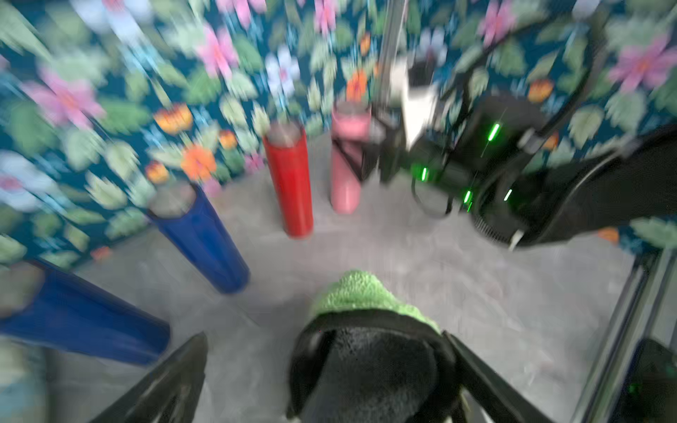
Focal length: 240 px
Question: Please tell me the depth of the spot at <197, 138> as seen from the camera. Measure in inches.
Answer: 20

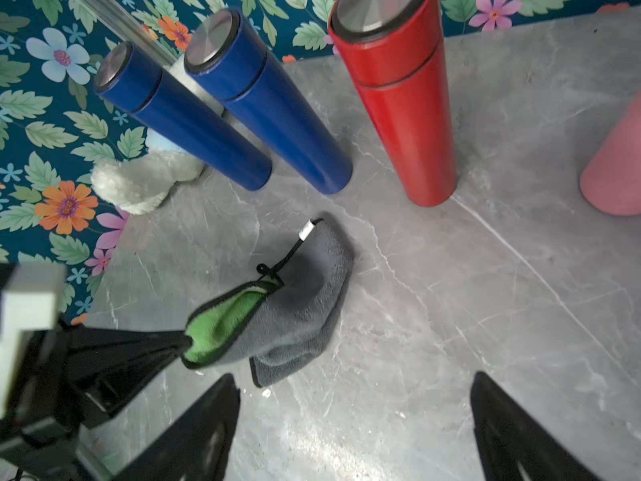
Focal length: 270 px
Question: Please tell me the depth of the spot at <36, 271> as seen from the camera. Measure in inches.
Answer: 8

